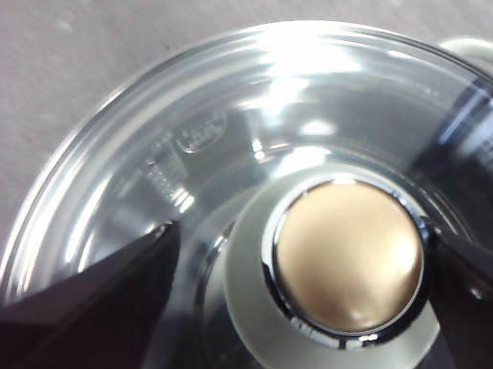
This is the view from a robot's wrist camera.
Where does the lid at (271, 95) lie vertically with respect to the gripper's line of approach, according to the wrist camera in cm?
1.8 centimetres up

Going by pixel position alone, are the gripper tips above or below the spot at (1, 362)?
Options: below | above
above

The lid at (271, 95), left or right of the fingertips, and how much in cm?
1.3 centimetres to the left

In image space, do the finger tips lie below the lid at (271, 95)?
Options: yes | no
yes

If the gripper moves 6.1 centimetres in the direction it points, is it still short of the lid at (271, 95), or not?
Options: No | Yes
Yes

